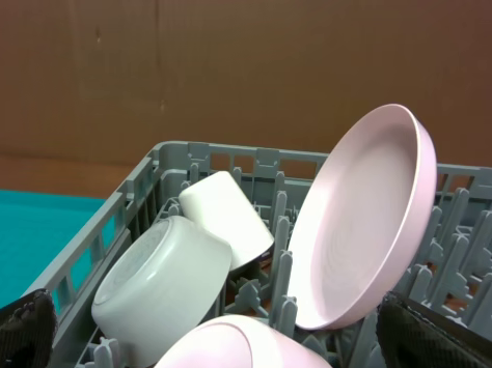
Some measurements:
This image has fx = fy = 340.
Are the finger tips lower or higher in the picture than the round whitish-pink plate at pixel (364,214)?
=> lower
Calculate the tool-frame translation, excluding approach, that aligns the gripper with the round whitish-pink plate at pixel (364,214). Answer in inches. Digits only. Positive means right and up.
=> [4.9, -2.6]
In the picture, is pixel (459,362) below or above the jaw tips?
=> below
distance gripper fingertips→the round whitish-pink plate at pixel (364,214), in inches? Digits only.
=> 8.8
